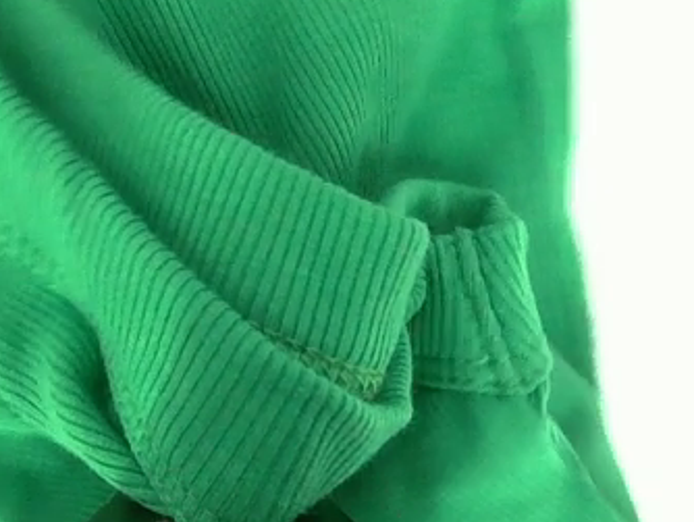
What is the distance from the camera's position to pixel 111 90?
12.2cm

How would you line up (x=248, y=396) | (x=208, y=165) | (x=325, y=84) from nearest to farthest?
1. (x=248, y=396)
2. (x=208, y=165)
3. (x=325, y=84)

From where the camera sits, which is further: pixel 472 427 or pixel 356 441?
pixel 472 427

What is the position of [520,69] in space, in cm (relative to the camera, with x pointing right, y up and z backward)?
(3.2, 3.6, -16.5)

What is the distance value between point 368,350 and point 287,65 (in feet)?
0.172

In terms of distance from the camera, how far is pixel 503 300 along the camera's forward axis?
148 millimetres

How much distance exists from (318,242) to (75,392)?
3.9 centimetres

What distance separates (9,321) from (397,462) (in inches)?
2.89

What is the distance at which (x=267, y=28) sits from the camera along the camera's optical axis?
5.37 inches

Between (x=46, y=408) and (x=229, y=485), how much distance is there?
0.108ft

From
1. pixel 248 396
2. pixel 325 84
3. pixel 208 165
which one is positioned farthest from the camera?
pixel 325 84

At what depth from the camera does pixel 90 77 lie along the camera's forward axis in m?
0.122

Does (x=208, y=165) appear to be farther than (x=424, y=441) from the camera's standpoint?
No

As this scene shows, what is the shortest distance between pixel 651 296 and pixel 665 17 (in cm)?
5.8

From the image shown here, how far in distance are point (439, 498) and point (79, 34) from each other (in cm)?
10.1

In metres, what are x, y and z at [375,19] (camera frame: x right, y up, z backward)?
(0.004, 0.040, -0.141)

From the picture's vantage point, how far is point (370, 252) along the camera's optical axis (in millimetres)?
117

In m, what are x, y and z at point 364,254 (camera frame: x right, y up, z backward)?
(0.002, 0.001, -0.117)

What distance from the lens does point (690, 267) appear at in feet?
0.624

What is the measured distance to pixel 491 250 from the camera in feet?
0.479

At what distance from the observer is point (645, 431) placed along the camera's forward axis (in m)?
0.199

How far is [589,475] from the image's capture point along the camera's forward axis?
174 mm

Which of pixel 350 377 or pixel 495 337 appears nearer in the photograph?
pixel 350 377
